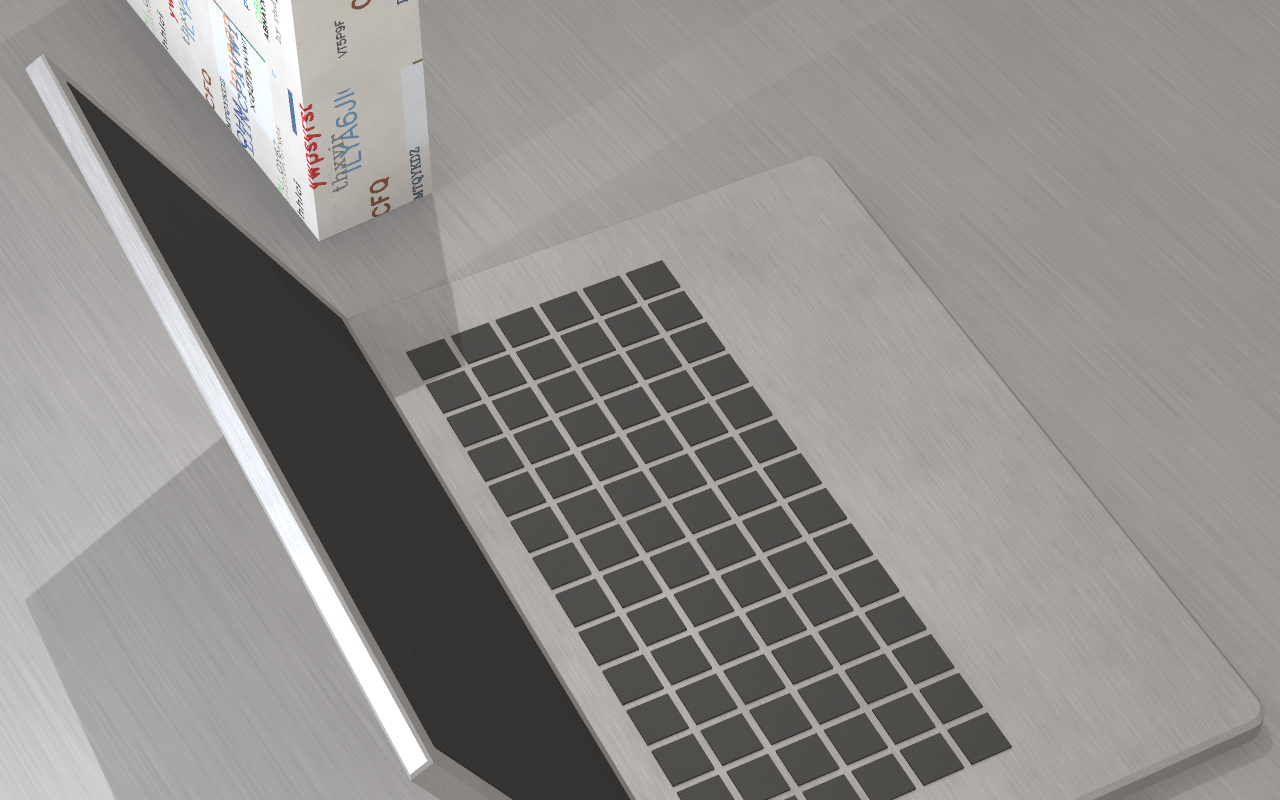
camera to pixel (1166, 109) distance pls approximately 120.5 cm
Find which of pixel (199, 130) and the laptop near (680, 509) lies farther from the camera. pixel (199, 130)
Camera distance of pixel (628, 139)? approximately 119.2 cm
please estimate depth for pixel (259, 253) approximately 103.9 cm
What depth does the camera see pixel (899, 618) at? approximately 100.6 cm
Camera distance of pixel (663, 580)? approximately 101.8 cm
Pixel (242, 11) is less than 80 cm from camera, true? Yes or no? no
